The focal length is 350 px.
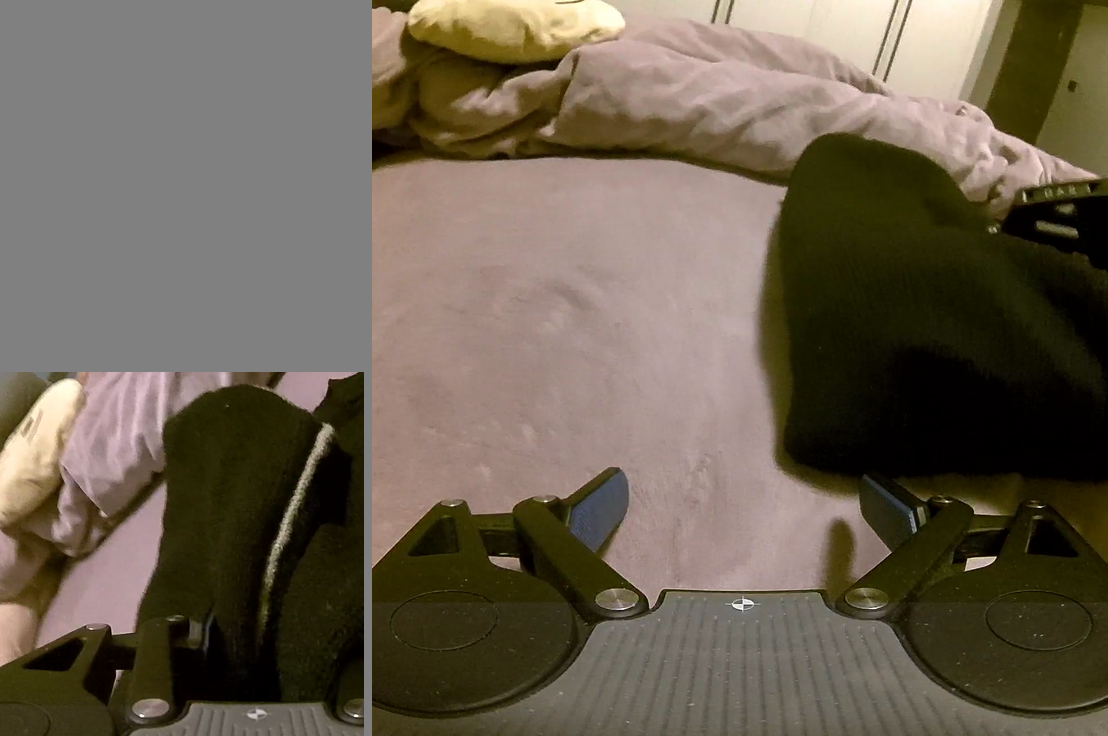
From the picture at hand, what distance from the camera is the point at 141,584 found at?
0.409 meters

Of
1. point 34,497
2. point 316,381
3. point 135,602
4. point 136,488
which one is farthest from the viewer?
point 34,497

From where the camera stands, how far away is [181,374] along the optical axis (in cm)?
37.2

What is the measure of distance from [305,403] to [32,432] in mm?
477

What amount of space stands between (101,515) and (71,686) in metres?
0.541

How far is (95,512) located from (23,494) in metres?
0.134

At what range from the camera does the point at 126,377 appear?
1.489ft

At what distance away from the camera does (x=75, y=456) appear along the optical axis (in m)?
0.513

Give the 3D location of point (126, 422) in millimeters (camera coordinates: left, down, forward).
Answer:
(77, -170, 445)

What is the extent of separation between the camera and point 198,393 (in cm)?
37.0

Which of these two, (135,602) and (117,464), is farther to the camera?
(117,464)

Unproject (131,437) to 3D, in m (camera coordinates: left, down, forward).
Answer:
(0.069, -0.147, 0.443)

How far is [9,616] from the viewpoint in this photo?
72.8 cm

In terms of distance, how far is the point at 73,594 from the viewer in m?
0.631

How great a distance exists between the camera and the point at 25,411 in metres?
1.515

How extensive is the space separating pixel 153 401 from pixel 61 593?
46.2 centimetres

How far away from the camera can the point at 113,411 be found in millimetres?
466

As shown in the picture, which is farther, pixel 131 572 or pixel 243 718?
pixel 131 572

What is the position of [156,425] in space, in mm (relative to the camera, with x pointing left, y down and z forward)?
(35, -153, 414)

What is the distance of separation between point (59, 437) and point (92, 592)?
0.253m

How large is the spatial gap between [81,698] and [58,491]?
584 millimetres

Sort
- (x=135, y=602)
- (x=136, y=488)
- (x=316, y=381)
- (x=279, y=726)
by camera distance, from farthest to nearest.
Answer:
1. (x=136, y=488)
2. (x=135, y=602)
3. (x=316, y=381)
4. (x=279, y=726)

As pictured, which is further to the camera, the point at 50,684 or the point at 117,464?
the point at 117,464
